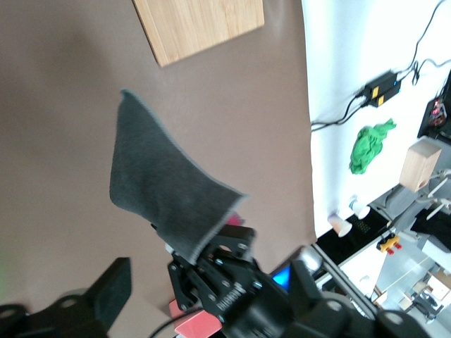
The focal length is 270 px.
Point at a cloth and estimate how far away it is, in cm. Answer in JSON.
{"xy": [370, 137], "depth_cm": 105.9}
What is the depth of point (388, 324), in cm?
9.4
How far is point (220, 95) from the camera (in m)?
0.64
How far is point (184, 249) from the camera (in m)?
0.24
